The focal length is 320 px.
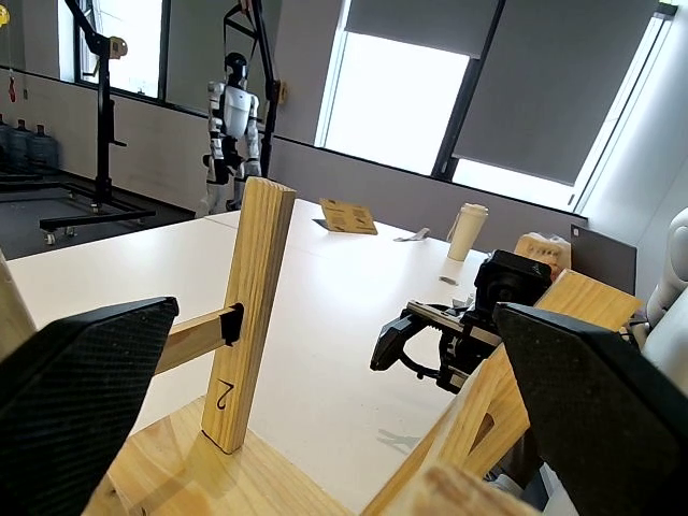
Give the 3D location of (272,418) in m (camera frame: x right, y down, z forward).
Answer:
(-0.072, 0.139, 0.330)

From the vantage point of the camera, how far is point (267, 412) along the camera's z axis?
335 millimetres

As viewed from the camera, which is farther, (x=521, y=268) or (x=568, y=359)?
(x=521, y=268)

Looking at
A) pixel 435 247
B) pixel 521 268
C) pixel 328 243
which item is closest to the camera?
pixel 521 268

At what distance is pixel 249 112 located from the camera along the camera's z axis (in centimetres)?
189.4

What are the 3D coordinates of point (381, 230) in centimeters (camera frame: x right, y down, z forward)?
(13.9, -18.8, 120.3)

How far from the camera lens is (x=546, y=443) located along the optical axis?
73mm

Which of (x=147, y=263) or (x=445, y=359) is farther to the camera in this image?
(x=147, y=263)

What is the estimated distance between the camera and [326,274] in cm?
70.1

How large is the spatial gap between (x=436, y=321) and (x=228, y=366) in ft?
0.512

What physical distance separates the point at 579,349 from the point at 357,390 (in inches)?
14.01

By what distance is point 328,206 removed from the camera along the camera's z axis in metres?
1.065

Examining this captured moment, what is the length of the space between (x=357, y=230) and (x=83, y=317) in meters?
1.032

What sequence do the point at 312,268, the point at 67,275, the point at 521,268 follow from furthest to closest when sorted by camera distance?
the point at 312,268
the point at 67,275
the point at 521,268

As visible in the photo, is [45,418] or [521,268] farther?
[521,268]

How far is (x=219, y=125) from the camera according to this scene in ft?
5.877

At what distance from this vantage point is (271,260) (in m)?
0.209

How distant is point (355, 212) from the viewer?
3.669ft

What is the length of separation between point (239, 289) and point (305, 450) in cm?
17.9

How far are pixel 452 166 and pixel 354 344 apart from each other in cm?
213.4

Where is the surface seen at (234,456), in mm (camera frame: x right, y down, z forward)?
(-84, 135, 253)

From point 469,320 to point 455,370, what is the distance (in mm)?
39

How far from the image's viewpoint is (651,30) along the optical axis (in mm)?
1750
